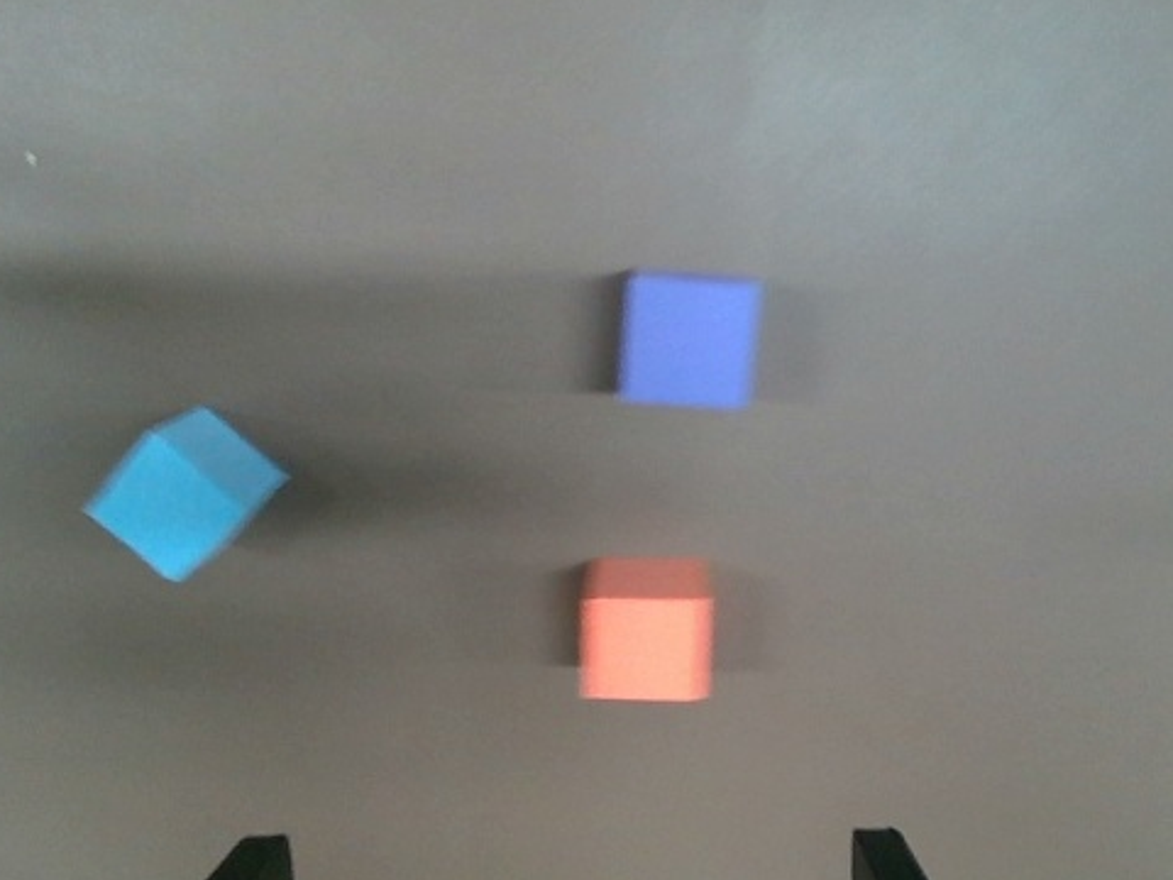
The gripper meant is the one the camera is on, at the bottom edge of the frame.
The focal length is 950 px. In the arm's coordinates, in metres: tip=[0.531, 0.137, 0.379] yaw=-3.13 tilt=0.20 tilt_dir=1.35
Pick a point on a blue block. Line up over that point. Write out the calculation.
Blue block: at (184, 492)
Going straight down, the gripper lands at: (640, 401)
Offset right in the image ≈ -0.232 m
Offset up in the image ≈ -0.032 m
Image right, in the arm's axes = (cos(yaw), sin(yaw)) = (cos(-3.13), sin(-3.13)) = (-1.000, -0.012)
Image up, in the arm's axes = (-sin(yaw), cos(yaw)) = (0.012, -1.000)
Move = offset right × image right + offset up × image up = -0.232 × (-1.000, -0.012) + (-0.032) × (0.012, -1.000) = (0.232, 0.035) m
Target = tip + move = (0.531, 0.137) + (0.232, 0.035) = (0.763, 0.172) m
Length of the move = √(0.232² + 0.035²) = 0.235 m
Lined up before the move (within 0.02 m)? 0.235 ≥ 0.02, so no
